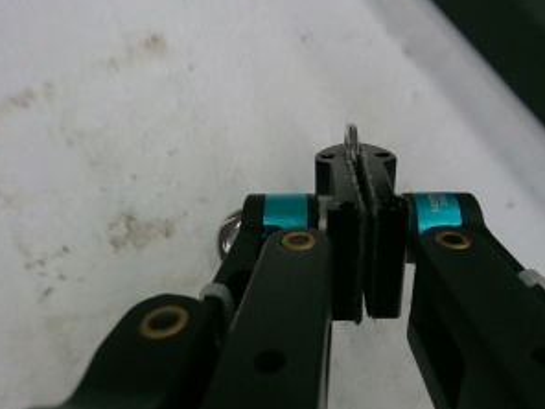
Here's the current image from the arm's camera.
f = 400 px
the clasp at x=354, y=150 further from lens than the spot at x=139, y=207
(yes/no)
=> no
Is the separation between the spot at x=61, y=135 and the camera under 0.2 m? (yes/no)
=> yes
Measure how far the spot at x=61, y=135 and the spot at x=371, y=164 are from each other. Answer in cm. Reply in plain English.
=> The vector from the spot at x=61, y=135 to the spot at x=371, y=164 has a length of 11.4 cm.
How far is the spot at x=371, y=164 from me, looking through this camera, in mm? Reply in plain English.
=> Seen from the camera, the spot at x=371, y=164 lies at a depth of 99 mm.
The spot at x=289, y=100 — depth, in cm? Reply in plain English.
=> The estimated depth of the spot at x=289, y=100 from the camera is 14.9 cm.
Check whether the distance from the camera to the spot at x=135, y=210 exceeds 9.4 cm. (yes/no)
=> yes
